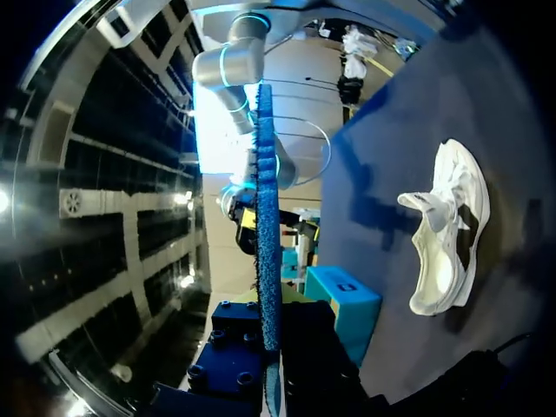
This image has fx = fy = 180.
> The point at (278, 99) or the point at (326, 162), which one's closer?
point at (326, 162)
> What depth does the camera see the point at (201, 135) at? Use meters. Leave out the unit.
1.62
> Tell me which of the point at (155, 304) and the point at (284, 141) sits nearer to the lens.
point at (284, 141)
> Okay, the point at (298, 205) versus the point at (187, 292): which one's closer to the camera?
point at (298, 205)
> Estimate, in the real 3D scene, the distance from the point at (278, 99) to the point at (284, 141). Use meters. Leave out the unit.
0.58
